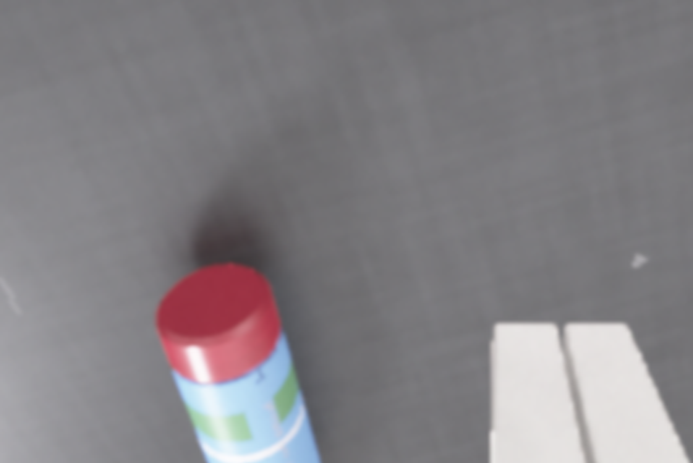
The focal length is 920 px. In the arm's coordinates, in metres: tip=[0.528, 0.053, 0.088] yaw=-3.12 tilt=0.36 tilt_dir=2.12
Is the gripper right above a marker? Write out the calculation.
Marker: pixel (249, 417)
Going straight down, the gripper lands at: (454, 122)
Gap right in the image ~ -0.037 m
Gap up in the image ~ -0.040 m
Image right, in the arm's axes = (cos(yaw), sin(yaw)) = (cos(-3.12), sin(-3.12)) = (-1.000, -0.022)
Image up, in the arm's axes = (-sin(yaw), cos(yaw)) = (0.022, -1.000)
Move = gap right * image right + gap up * image up = -0.037 * (-1.000, -0.022) + (-0.040) * (0.022, -1.000) = (0.036, 0.041) m
New position = tip + move = (0.528, 0.053) + (0.036, 0.041) = (0.564, 0.094) m
Length of the move = sqrt(0.036**2 + 0.041**2) = 0.055 m
Lined up (within 0.02 m)? 0.055 >= 0.02, so no
